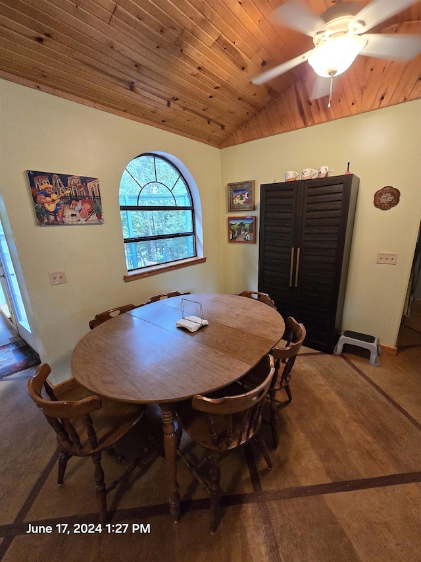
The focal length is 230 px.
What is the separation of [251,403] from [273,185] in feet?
7.53

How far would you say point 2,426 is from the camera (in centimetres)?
181

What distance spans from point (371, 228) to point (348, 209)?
47 cm

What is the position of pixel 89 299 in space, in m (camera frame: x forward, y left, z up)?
(2.24, 1.21, -0.18)

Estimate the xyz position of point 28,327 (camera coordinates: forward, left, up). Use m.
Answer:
(2.77, 2.23, -0.57)

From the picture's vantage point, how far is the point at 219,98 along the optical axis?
2.43 m

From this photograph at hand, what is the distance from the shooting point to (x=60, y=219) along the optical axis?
1.94 m

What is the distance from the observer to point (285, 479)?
4.56ft

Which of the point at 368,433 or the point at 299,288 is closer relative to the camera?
the point at 368,433

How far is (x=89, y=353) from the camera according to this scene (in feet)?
4.52

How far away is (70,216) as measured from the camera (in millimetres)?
1993

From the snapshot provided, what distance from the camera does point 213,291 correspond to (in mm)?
3691

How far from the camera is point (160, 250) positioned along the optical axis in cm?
302

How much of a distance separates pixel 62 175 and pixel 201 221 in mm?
1773

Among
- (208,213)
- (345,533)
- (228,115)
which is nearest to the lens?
(345,533)

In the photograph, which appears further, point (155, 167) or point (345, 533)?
point (155, 167)

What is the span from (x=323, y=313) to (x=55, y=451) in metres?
2.67

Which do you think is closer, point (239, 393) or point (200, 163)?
point (239, 393)

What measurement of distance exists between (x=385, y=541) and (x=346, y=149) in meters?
3.04

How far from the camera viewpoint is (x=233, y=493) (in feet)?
4.33

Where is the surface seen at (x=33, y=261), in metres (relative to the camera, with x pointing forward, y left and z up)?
(1.85, 1.45, 0.16)

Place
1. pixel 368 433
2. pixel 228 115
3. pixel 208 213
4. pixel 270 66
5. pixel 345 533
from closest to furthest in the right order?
pixel 345 533
pixel 368 433
pixel 270 66
pixel 228 115
pixel 208 213

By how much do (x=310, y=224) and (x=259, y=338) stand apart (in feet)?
5.02
